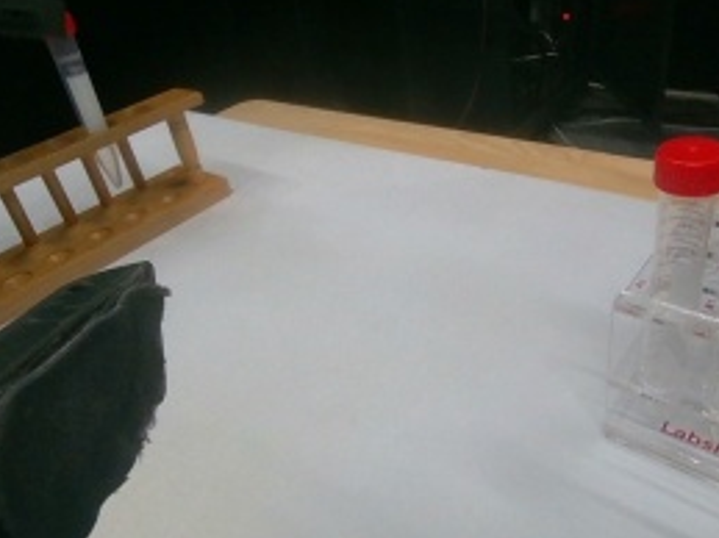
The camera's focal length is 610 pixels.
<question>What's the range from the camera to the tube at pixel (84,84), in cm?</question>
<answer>39.4</answer>
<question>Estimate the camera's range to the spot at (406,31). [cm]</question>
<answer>155.9</answer>
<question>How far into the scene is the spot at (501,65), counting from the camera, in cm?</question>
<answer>160.7</answer>
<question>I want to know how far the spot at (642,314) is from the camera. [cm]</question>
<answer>20.3</answer>
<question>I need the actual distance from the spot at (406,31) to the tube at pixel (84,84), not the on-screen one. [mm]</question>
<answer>1304</answer>
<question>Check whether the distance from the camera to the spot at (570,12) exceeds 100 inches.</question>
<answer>nope</answer>
